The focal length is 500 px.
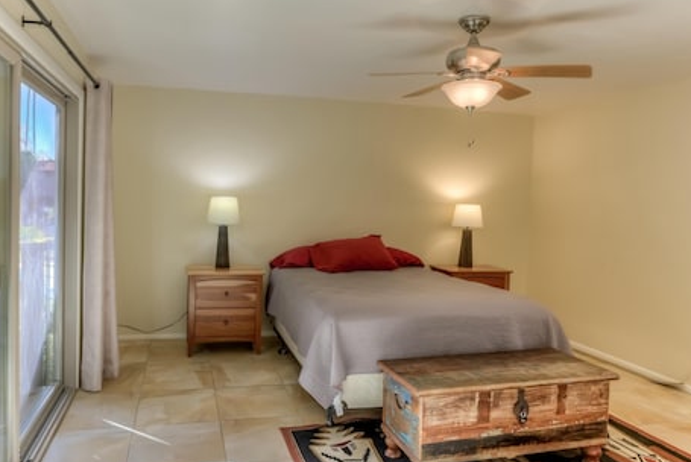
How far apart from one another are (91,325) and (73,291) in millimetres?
270

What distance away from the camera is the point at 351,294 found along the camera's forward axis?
3.36 m

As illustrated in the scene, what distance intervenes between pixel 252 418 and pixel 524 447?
1486 mm

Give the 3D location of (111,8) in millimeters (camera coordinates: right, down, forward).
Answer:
(-1223, -1161, 2471)

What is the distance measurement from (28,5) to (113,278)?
1.95m

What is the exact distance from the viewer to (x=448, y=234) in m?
5.20

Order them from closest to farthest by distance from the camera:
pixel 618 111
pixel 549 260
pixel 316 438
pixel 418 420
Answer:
pixel 418 420 → pixel 316 438 → pixel 618 111 → pixel 549 260

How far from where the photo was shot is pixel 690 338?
3.77m

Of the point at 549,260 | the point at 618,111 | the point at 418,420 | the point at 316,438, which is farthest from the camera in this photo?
the point at 549,260

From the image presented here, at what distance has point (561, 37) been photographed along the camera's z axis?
2840mm

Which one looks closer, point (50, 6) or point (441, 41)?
point (50, 6)

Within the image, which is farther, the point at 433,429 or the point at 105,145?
the point at 105,145

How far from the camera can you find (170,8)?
2467 mm

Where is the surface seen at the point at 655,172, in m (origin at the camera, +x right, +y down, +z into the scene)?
(2.41, -0.46, 3.99)

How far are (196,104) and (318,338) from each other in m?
2.58

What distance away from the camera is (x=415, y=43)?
2965 mm

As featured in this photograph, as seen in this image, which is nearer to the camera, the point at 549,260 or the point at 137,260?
the point at 137,260

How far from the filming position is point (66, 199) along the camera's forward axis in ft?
10.4

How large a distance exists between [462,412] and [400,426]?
325 millimetres

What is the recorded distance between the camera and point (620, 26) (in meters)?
2.67

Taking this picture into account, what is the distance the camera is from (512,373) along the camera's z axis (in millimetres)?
2556

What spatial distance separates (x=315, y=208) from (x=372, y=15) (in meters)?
2.45

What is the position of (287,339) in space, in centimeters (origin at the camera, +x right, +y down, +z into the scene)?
(-45, 83, 389)
